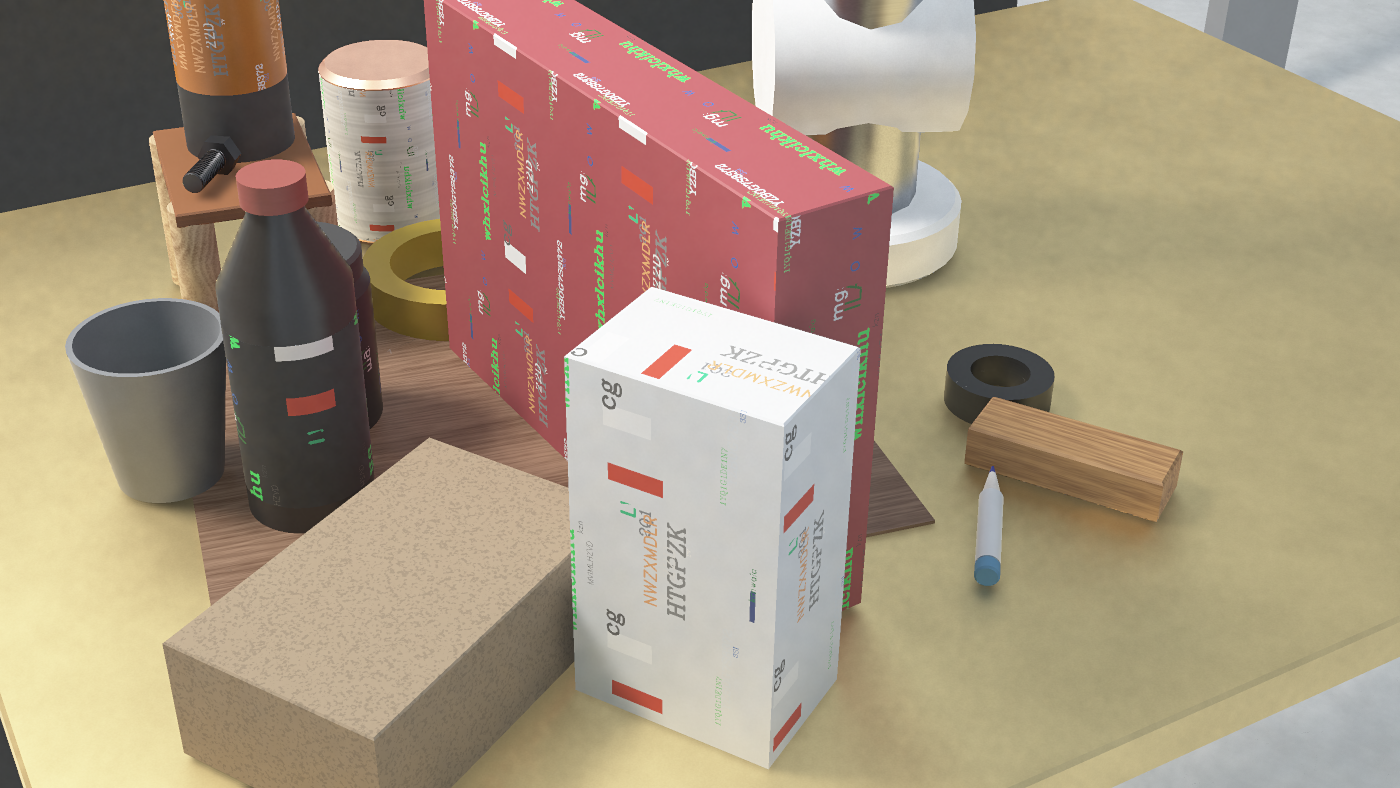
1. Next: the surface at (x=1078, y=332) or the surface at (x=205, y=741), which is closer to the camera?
surface at (x=205, y=741)
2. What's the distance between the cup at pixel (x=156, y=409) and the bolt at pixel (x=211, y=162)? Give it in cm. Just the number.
17.8
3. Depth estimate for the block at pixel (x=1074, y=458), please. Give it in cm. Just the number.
85.8
